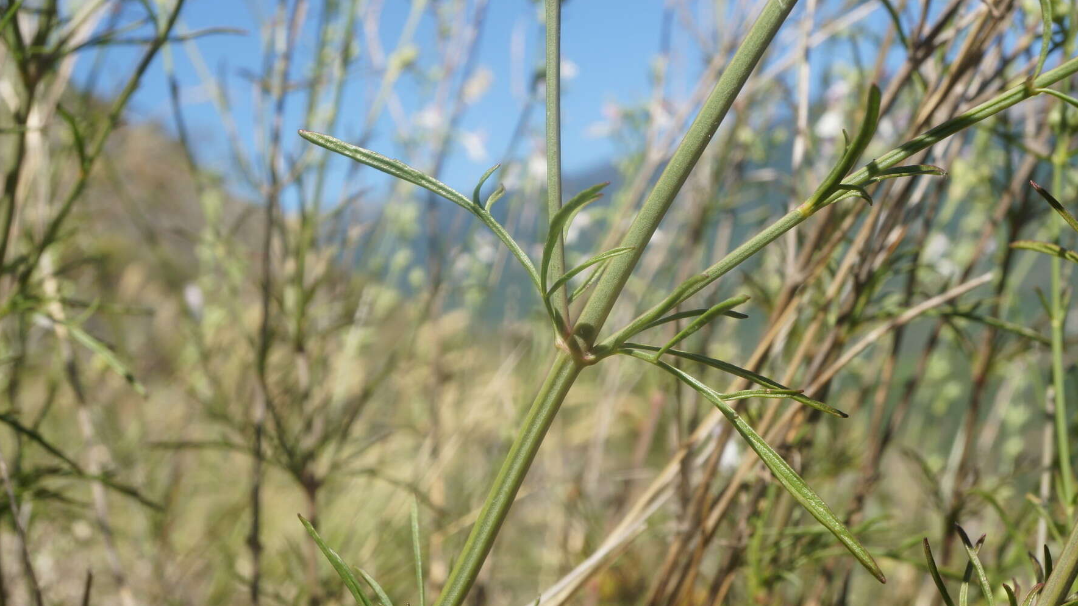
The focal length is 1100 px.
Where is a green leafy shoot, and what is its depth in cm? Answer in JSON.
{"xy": [769, 462], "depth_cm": 14.7}
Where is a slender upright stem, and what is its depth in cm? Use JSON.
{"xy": [553, 124], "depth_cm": 15.2}
